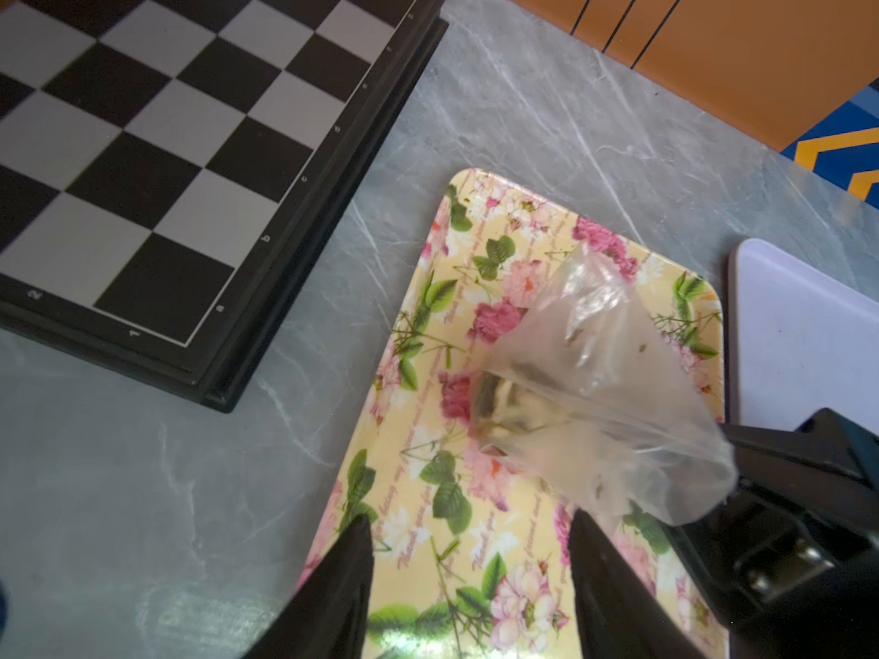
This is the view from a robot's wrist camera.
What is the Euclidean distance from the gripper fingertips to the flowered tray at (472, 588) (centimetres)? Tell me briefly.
Straight-line range from the fingertips to the flowered tray at (472, 588): 10.4 cm.

